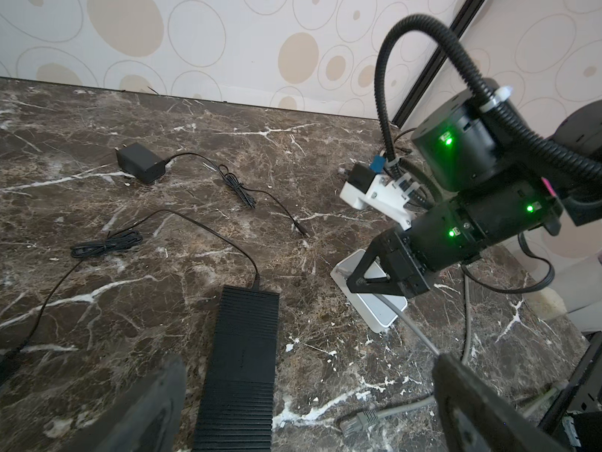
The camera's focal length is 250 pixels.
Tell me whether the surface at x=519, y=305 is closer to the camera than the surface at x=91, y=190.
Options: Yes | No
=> No
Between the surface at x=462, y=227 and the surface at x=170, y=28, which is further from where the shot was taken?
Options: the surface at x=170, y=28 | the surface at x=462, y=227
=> the surface at x=170, y=28
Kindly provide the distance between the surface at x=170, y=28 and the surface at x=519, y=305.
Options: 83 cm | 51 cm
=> 83 cm
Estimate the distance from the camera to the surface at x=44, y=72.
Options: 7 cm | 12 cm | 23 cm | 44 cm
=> 44 cm
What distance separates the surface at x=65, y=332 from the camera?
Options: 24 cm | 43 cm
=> 24 cm
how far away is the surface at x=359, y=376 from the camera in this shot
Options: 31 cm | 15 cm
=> 31 cm
